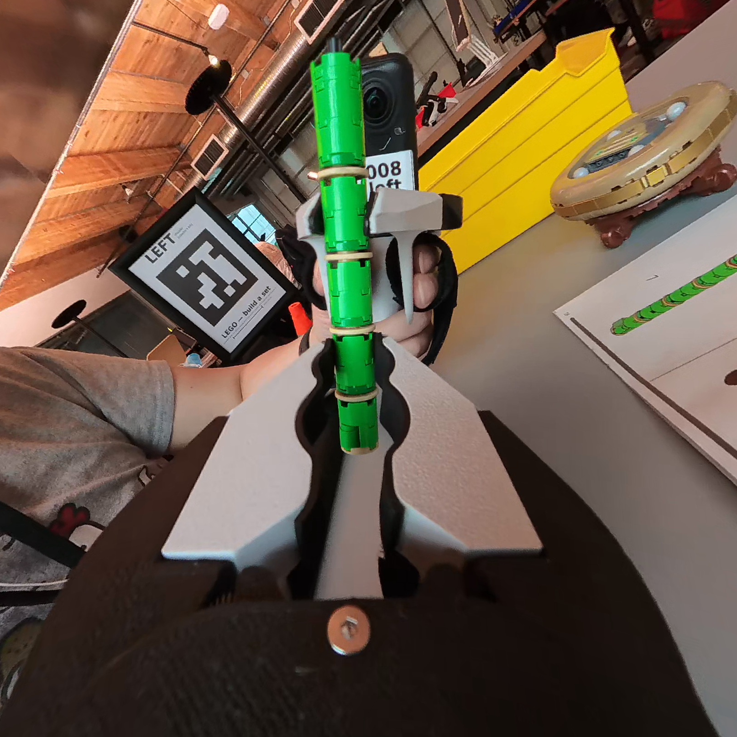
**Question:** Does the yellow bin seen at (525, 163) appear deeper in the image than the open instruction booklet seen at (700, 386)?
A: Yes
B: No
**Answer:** A: Yes

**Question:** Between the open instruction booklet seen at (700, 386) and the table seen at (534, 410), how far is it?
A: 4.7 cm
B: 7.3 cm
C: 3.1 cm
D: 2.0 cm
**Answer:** B: 7.3 cm

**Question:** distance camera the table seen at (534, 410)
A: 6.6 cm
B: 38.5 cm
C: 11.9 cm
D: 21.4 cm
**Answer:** D: 21.4 cm

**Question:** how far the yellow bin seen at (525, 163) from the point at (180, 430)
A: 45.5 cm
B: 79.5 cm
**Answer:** A: 45.5 cm

